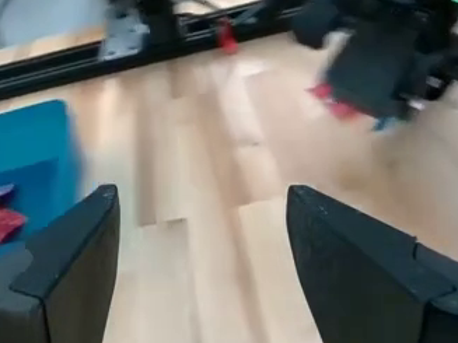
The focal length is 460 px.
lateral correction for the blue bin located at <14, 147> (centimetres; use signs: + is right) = -17.1
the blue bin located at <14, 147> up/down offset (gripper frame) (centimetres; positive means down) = 13.4
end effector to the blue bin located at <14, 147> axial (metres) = 0.352
